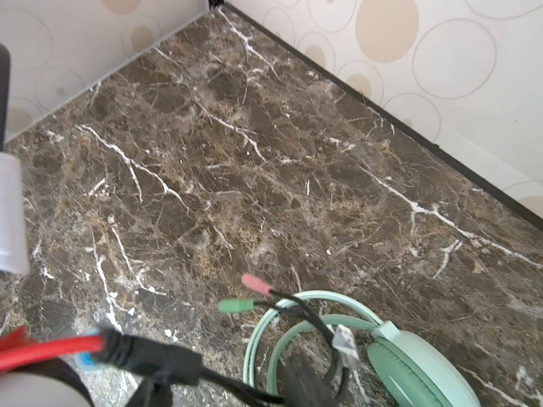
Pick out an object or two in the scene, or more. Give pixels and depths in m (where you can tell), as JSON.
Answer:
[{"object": "mint-green headphones", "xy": [421, 379], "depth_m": 0.267}, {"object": "green plug", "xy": [234, 306]}, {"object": "pink plug", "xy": [255, 284]}]

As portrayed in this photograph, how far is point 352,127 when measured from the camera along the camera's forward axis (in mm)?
509

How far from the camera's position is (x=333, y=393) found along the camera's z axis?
33.5 centimetres

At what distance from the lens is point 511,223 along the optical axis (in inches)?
17.40

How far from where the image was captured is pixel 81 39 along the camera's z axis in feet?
1.751

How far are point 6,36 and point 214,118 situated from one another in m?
0.405

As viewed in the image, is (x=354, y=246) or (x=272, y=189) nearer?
(x=354, y=246)

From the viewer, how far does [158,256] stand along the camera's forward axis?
0.396 meters

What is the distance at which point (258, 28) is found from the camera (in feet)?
2.045

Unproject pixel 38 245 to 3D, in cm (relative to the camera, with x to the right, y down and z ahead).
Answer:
(-38.5, 6.5, 39.3)

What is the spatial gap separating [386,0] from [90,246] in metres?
0.578

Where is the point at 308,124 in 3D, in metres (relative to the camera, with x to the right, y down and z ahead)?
(0.061, -0.131, 0.510)

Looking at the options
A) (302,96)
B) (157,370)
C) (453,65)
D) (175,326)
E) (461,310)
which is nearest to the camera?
(157,370)

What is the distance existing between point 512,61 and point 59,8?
2.390ft

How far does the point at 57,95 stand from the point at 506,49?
0.789m

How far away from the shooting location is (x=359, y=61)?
0.539 meters

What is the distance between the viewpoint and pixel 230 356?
13.59 inches

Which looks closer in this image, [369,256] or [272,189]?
[369,256]
